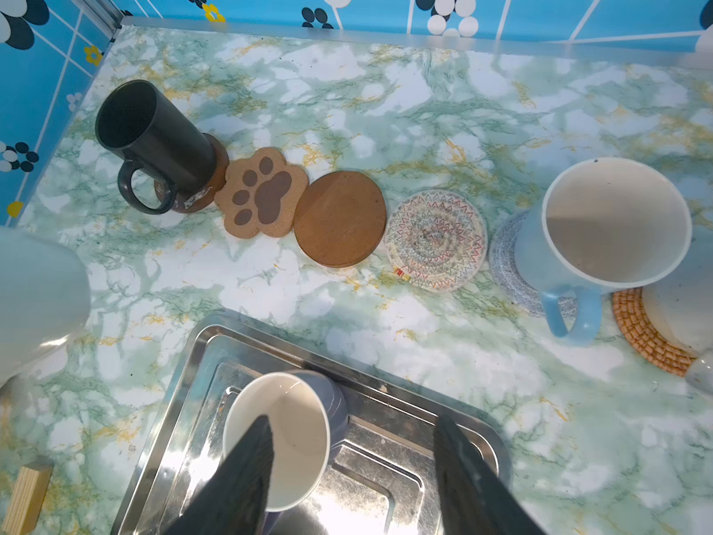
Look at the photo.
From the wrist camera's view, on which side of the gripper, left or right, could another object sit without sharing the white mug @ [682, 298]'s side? left
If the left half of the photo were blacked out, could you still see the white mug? yes
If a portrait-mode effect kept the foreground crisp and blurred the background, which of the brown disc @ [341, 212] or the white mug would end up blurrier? the brown disc
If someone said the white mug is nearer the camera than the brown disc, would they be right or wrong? right
